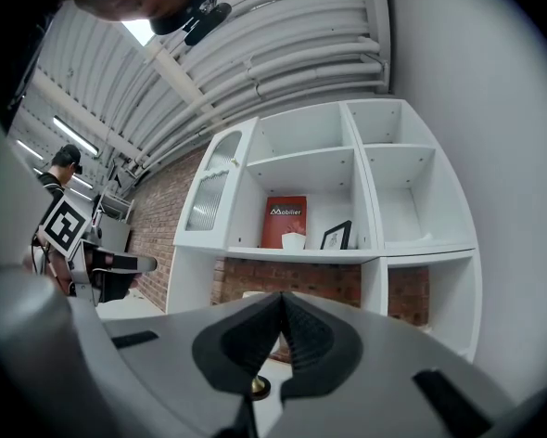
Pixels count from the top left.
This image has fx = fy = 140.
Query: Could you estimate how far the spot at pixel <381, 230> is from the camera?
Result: I'd say 26.7 cm.
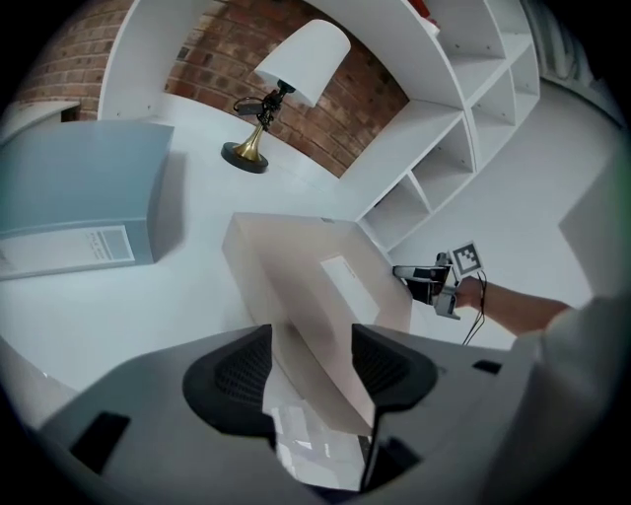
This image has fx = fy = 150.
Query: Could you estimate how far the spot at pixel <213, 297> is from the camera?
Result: I'd say 13.1 cm.
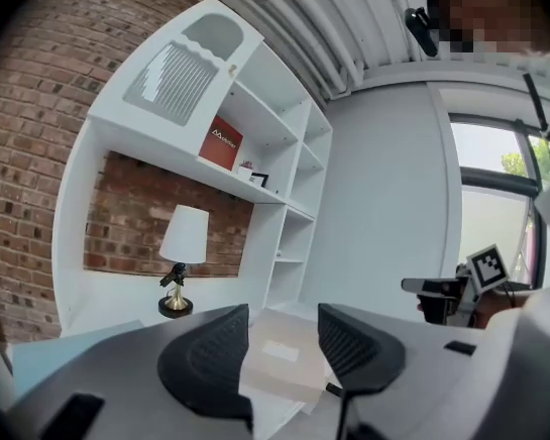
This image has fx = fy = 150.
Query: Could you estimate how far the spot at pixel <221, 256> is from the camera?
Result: I'd say 80.2 cm.
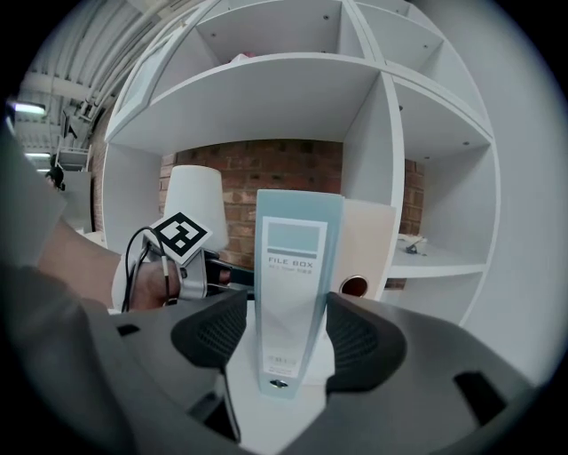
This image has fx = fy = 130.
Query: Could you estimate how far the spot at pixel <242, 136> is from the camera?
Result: I'd say 33.6 cm.
